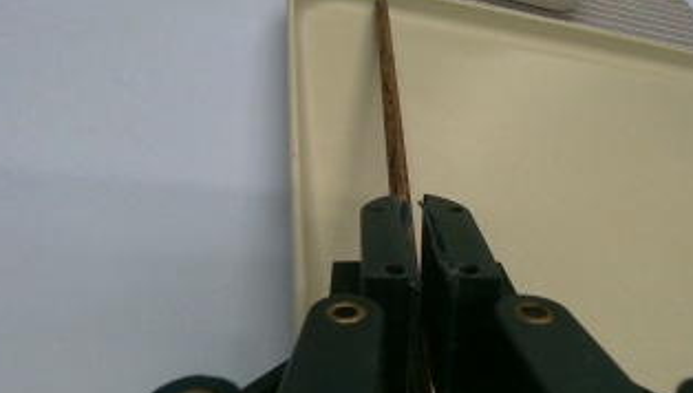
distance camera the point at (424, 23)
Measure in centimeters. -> Approximately 25.6 cm.
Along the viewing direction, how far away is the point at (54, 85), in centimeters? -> Approximately 16.6 cm.
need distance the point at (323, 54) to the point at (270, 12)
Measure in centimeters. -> Approximately 4.1 cm.
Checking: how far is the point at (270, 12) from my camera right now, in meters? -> Approximately 0.233 m.
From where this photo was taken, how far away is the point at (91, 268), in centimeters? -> Approximately 12.5 cm.
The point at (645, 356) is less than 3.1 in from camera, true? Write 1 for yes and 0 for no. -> 0
